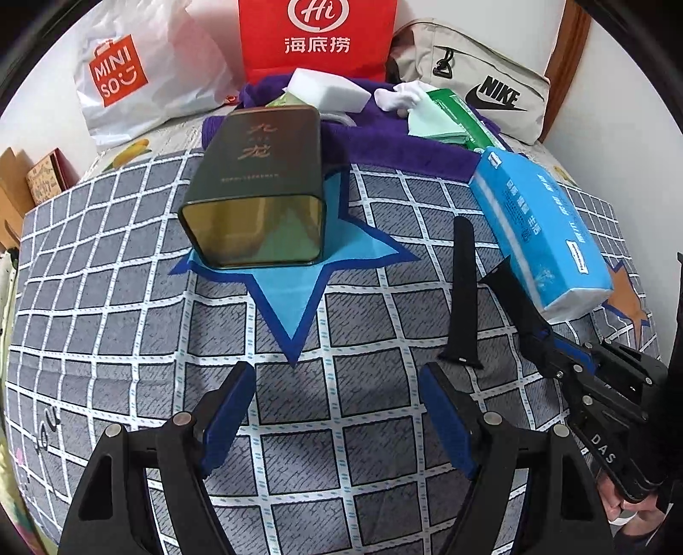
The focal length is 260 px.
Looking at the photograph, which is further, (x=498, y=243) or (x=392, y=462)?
(x=498, y=243)

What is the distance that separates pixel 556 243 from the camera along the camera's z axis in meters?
0.132

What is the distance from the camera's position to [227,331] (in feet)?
0.473

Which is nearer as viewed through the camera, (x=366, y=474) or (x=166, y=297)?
(x=366, y=474)

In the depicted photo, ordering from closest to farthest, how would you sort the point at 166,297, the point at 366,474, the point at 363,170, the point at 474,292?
the point at 366,474, the point at 166,297, the point at 474,292, the point at 363,170

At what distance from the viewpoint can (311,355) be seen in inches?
5.53

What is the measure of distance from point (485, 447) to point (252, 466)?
10.9 cm

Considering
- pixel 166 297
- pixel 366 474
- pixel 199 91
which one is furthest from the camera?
pixel 199 91

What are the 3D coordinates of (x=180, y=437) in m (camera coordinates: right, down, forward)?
(-0.047, 0.042, 0.060)

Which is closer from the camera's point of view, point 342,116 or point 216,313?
point 216,313

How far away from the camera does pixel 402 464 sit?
11.6cm

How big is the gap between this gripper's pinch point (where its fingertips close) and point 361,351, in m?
0.019

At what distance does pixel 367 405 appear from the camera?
0.425 feet

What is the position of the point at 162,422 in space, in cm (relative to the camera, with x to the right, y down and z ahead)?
(-9.6, 6.9, 10.9)

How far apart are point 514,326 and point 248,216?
0.188 metres

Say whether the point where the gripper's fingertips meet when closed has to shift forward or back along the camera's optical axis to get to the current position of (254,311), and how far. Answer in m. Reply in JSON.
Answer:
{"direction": "forward", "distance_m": 0.021}

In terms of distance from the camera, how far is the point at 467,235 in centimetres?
19.8

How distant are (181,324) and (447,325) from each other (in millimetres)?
162

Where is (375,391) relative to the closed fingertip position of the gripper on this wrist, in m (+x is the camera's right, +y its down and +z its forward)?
(0.021, 0.016, 0.002)

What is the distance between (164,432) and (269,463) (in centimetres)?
6.9

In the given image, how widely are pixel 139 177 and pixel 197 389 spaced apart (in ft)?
0.726

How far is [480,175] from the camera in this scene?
0.208 m

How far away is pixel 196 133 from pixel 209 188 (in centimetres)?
24.0

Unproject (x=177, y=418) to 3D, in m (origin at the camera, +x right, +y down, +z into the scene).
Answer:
(-0.053, 0.040, 0.068)

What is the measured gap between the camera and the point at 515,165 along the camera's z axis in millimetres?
172

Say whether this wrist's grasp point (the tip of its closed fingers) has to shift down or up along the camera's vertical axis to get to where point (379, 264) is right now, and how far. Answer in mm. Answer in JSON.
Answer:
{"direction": "up", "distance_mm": 56}

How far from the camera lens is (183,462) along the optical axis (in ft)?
0.168
